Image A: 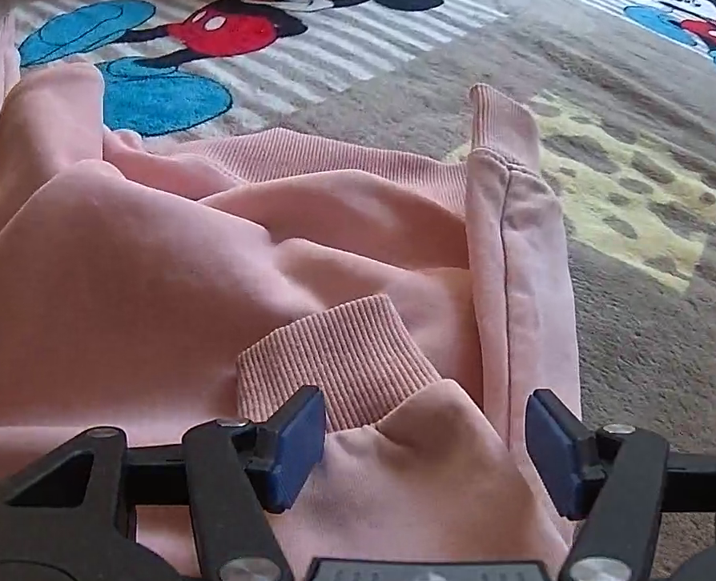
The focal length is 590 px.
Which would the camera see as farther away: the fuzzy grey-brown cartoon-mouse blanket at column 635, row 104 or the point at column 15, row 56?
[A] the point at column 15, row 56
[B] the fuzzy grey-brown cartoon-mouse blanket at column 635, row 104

[B]

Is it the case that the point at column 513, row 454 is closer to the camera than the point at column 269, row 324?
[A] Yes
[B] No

[A]

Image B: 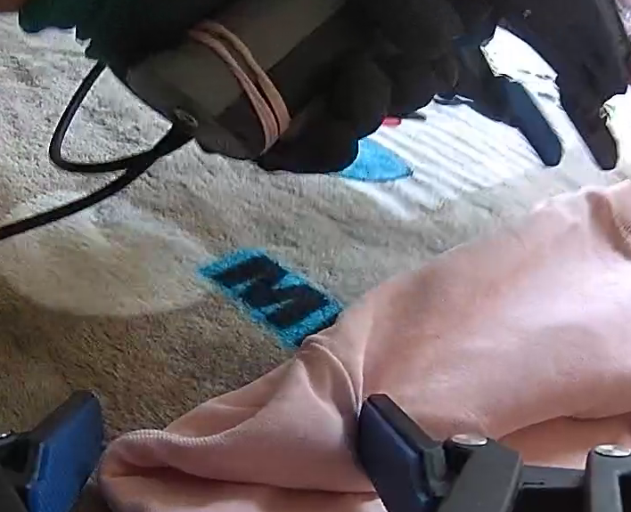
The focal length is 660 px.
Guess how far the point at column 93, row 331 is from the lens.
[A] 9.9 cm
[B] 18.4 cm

[B]

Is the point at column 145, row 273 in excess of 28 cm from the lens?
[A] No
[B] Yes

[A]

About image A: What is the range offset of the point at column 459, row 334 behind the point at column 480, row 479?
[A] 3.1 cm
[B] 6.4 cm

[B]

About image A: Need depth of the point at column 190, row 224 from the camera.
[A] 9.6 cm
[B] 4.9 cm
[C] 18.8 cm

[C]

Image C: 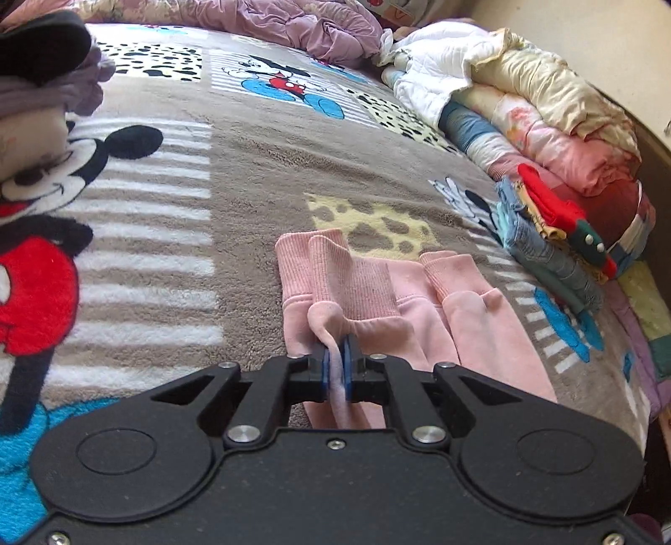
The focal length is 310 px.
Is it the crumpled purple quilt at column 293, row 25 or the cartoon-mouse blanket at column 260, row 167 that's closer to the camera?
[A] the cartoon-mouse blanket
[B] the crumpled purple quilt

[A]

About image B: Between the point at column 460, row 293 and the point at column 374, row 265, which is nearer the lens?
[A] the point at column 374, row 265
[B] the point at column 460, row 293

[B]

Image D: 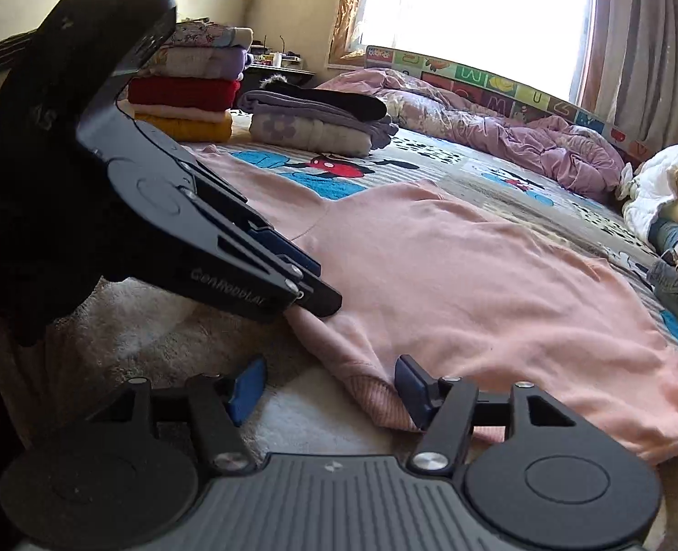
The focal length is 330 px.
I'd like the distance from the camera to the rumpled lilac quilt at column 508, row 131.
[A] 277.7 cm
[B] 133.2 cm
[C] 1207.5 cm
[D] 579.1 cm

[B]

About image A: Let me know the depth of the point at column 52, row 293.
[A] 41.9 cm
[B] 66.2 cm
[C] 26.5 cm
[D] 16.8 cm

[D]

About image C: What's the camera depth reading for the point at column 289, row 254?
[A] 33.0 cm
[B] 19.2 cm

[B]

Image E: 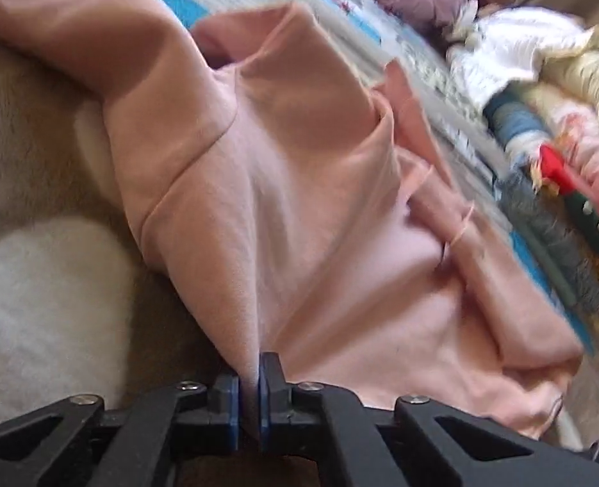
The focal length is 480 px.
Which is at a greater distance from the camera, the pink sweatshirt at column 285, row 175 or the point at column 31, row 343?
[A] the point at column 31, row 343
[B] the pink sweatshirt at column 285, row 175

[B]

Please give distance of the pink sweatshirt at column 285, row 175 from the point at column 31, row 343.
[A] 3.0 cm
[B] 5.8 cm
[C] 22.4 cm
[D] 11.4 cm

[D]

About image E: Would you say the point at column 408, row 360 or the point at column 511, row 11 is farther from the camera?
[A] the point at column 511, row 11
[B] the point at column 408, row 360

[A]

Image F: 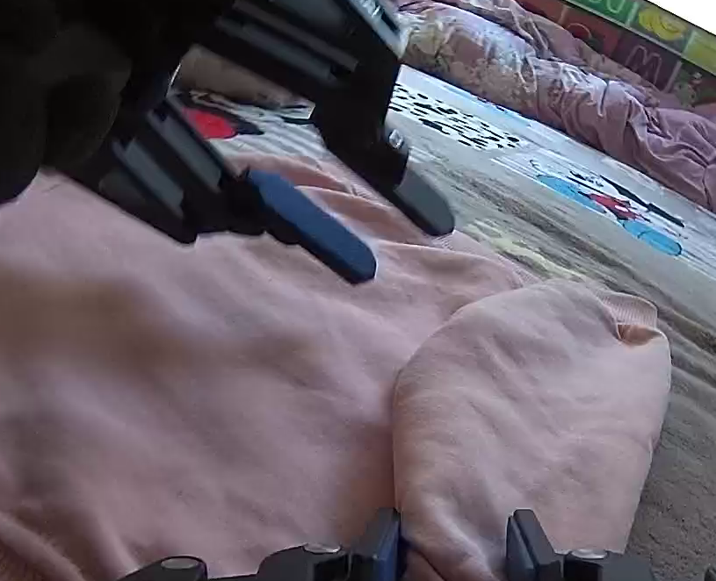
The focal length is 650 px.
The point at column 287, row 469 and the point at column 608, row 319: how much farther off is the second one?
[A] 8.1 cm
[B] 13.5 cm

[B]

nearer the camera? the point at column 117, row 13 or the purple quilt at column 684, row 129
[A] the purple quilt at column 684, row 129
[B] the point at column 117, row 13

[B]

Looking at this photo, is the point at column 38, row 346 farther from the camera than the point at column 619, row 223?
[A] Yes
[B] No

[B]

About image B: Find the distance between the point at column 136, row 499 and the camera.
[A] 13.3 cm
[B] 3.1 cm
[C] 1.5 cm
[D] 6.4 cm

[A]

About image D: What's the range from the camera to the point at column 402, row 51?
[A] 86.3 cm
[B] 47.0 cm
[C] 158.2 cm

[C]

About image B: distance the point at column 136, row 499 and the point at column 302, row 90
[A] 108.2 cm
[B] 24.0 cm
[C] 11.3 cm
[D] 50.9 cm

[C]

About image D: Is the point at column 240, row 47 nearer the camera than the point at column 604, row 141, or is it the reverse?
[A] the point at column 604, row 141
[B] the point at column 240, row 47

[B]

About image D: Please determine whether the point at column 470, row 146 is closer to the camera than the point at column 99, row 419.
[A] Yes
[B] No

[B]

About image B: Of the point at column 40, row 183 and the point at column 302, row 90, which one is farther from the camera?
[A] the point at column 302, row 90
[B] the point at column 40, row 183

[B]

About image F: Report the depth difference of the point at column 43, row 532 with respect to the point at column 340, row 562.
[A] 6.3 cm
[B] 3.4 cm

[B]

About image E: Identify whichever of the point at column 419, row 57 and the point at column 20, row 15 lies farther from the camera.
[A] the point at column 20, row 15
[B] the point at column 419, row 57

[B]

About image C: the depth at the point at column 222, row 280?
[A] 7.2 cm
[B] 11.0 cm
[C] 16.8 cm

[C]

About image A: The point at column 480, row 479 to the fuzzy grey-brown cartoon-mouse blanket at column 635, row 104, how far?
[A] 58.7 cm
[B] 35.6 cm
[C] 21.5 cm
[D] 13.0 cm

[B]

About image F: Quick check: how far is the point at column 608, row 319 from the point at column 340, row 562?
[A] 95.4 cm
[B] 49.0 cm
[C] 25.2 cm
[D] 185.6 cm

[C]

